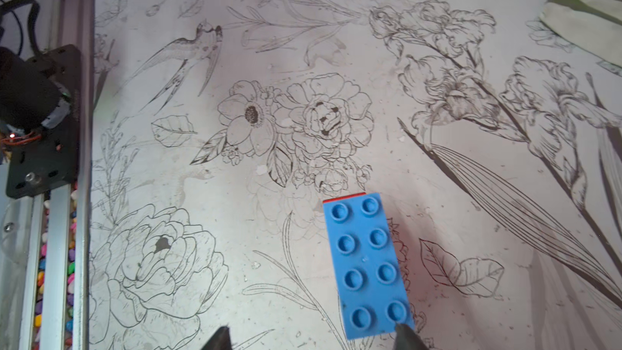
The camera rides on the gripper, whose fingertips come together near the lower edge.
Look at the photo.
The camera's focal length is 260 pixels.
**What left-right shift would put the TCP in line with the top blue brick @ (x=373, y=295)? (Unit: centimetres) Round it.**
3 right

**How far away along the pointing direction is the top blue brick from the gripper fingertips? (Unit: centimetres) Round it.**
3

